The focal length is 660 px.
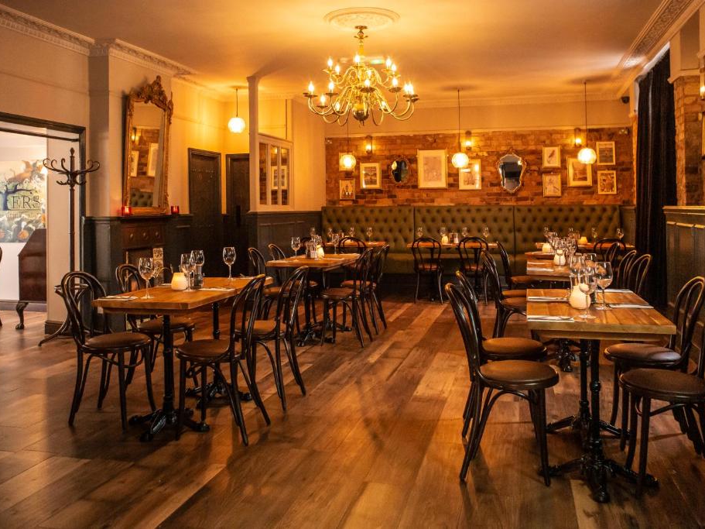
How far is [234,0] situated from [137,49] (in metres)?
2.21

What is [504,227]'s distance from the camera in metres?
10.9

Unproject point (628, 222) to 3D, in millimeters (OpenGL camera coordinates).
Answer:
(4250, 643, -10077)

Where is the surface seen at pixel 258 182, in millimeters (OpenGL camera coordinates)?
(-1318, 1146, -9243)

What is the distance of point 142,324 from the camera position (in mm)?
4780

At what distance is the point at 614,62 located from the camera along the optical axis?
27.7 feet

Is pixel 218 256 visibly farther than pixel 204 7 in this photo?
Yes

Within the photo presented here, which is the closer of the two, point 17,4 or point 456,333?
point 17,4

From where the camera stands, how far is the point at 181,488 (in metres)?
3.10

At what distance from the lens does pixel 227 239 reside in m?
10.6

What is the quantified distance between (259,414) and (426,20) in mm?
4187

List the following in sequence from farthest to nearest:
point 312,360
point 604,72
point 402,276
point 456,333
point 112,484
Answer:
point 402,276 > point 604,72 > point 456,333 > point 312,360 > point 112,484

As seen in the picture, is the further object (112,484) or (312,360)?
(312,360)

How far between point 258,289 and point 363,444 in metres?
1.08

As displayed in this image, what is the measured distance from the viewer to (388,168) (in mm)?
11483

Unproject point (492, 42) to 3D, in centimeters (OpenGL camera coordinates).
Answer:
(156, 246, -731)

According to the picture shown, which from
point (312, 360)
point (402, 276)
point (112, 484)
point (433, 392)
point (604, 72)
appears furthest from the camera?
point (402, 276)

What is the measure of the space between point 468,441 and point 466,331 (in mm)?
729

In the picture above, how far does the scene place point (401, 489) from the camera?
3045 mm

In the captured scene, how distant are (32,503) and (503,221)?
29.6 feet

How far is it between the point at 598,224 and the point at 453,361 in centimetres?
596

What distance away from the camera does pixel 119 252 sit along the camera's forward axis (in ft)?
24.3

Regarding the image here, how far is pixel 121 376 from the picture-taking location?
3.91m
